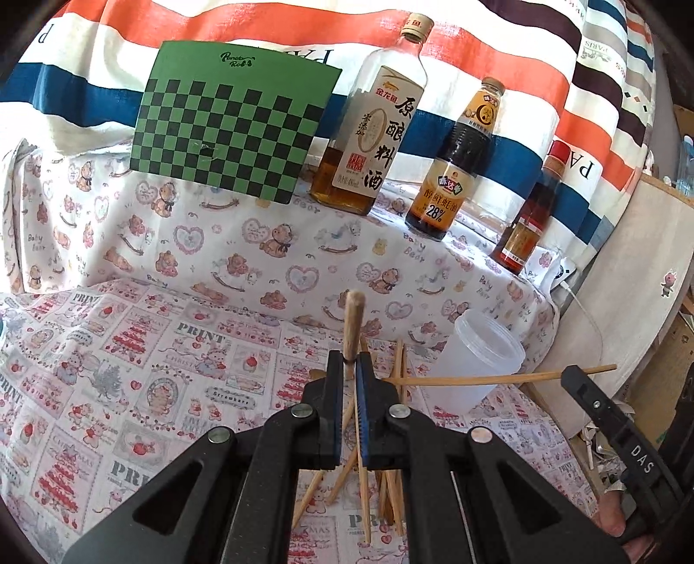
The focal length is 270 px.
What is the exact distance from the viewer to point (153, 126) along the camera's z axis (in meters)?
0.16

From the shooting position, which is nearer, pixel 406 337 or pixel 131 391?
pixel 131 391

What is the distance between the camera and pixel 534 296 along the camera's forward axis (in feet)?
1.22

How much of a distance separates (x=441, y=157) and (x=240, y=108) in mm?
239

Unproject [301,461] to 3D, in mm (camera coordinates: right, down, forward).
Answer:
(-13, 50, 65)

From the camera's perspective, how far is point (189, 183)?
213mm

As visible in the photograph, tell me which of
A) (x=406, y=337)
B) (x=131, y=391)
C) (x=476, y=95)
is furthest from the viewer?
(x=406, y=337)

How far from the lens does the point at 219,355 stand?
234 mm

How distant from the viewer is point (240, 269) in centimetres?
26.7

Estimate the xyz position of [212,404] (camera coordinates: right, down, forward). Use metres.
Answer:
(-0.110, 0.095, 0.188)

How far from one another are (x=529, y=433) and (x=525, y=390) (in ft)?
0.58

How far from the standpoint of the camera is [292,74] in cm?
15.8

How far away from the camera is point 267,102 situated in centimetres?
17.0

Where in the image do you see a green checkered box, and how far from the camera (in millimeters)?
[230, 126], 176 millimeters

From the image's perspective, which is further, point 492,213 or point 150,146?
point 492,213

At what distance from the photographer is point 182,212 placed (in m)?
0.22

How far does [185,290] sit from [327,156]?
21.7 cm

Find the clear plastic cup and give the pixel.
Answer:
[477, 362]

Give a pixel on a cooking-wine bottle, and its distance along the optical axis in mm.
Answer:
(373, 130), 228 mm

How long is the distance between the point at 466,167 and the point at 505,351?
23.2 centimetres

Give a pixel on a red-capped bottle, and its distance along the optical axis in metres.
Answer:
(529, 217), 0.343 metres

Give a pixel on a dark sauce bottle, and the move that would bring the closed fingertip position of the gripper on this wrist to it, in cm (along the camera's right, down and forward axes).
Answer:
(456,169), offset (13.5, -18.1, 15.1)

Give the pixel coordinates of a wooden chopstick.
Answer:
(354, 323)
